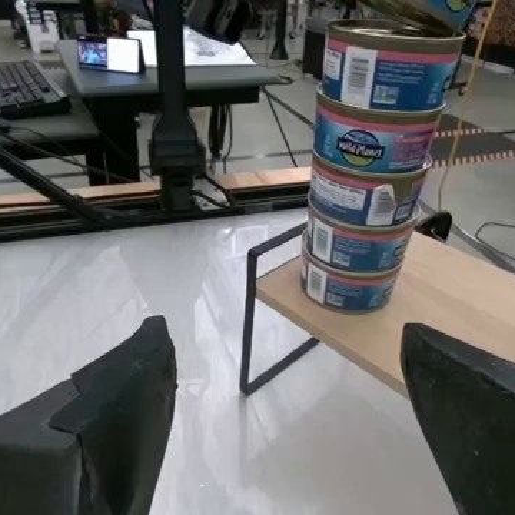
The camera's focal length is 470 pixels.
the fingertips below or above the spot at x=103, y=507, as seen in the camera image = Above.
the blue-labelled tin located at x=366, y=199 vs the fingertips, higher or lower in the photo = Higher.
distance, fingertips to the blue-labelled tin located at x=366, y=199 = 237 mm.
